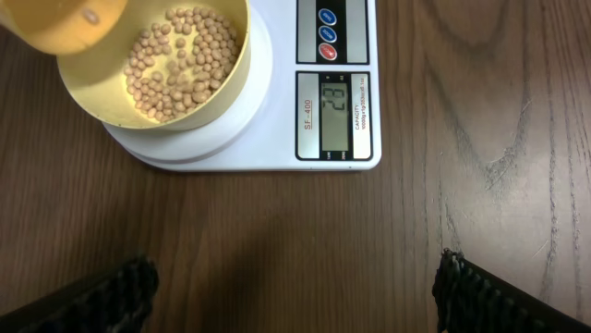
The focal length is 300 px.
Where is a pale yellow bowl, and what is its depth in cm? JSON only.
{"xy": [90, 69], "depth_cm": 19.3}
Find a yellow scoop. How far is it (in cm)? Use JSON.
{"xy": [62, 26], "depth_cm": 14.3}
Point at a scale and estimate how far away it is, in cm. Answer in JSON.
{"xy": [298, 125], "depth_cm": 21.8}
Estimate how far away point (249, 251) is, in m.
0.225
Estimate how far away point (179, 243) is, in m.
0.233
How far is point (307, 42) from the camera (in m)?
0.231
